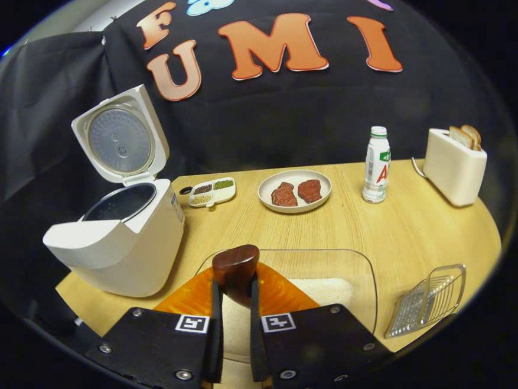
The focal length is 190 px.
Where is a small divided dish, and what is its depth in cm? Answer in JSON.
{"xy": [212, 191], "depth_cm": 64.8}
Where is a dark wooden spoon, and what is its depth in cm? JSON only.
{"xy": [233, 264], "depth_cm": 10.2}
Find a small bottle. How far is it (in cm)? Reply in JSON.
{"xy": [377, 153], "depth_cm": 31.6}
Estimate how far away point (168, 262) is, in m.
0.317
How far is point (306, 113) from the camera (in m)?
0.639
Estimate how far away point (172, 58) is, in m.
0.681
